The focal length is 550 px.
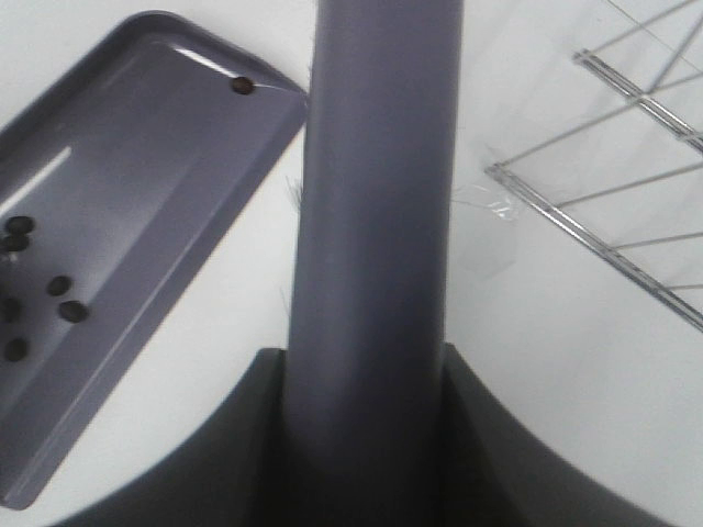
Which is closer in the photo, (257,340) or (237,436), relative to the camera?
(237,436)

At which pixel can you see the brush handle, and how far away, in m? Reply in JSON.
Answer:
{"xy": [379, 198], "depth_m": 0.105}

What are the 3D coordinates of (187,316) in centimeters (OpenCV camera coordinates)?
(-7.9, 3.5, 26.5)

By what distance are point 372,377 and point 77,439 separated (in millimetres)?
210

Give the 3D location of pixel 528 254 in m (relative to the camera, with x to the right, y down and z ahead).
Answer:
(0.095, 0.005, 0.296)

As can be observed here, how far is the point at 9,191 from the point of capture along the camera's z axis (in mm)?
255

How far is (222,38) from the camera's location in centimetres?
26.8

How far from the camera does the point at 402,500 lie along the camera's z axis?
96 millimetres

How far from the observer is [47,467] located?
250 mm

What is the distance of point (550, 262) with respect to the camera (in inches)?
11.75

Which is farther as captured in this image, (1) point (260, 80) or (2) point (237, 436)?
(1) point (260, 80)

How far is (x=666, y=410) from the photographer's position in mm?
305

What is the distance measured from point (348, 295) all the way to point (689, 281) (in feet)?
0.941

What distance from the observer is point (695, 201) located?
1.047 ft

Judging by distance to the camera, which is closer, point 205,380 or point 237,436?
point 237,436

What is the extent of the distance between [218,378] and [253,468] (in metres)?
0.196

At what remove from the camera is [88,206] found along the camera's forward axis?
25.9 centimetres

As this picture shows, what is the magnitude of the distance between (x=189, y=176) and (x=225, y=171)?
0.017 meters
